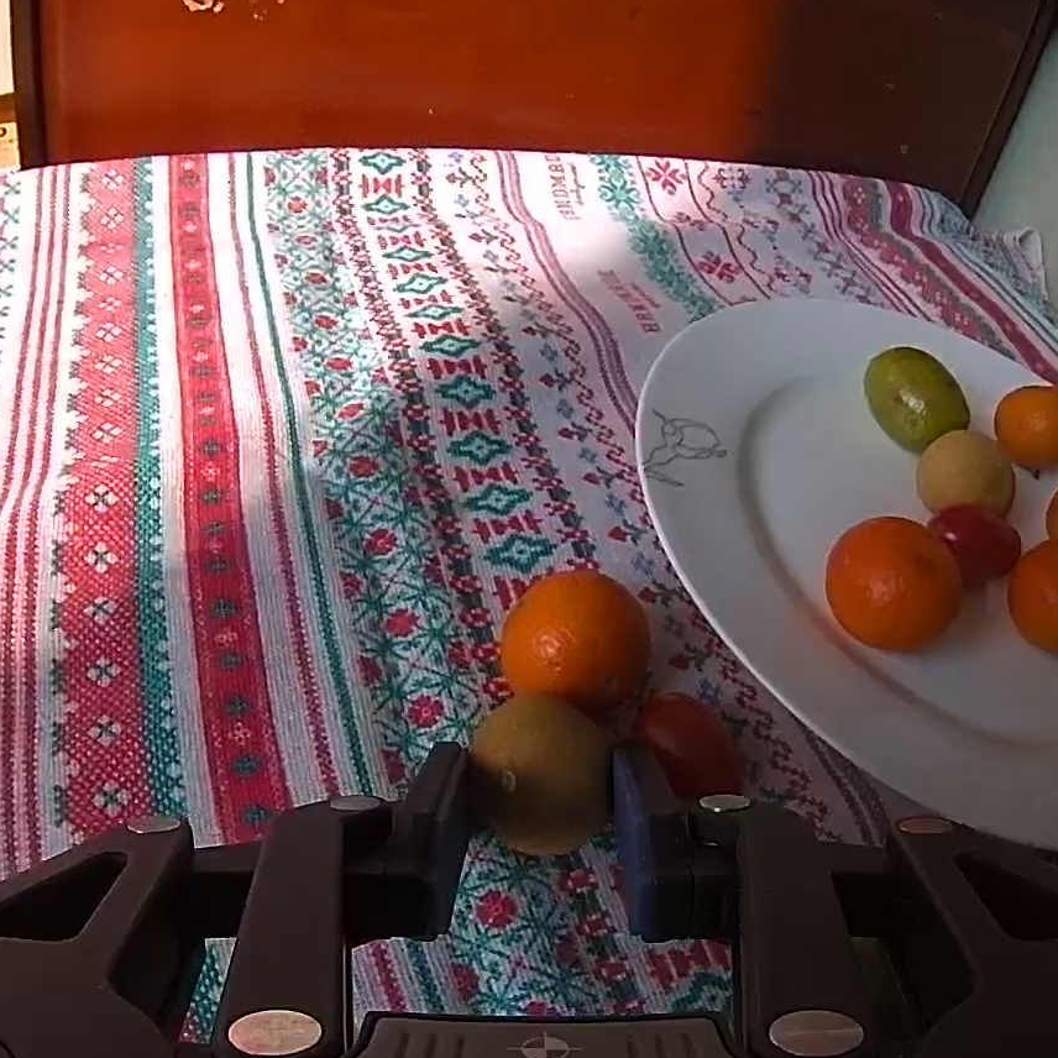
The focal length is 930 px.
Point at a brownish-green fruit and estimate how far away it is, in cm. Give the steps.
Position in the image: (539, 774)
Edges: (540, 695), (540, 857)
Span in pixels = 857 - 695 = 162 px
Actual span ≈ 2.6 cm
Distance from the camera = focal length · actual span / span in pixels = 930 · 2.6 / 162 = 14.9 cm
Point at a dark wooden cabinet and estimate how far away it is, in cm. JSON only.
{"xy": [523, 11], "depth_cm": 30.4}
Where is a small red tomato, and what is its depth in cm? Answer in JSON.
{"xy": [690, 740], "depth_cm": 16.4}
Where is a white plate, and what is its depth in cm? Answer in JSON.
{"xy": [676, 456], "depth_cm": 22.8}
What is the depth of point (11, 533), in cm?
18.2
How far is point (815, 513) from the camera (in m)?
0.238
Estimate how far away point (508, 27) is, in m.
0.307
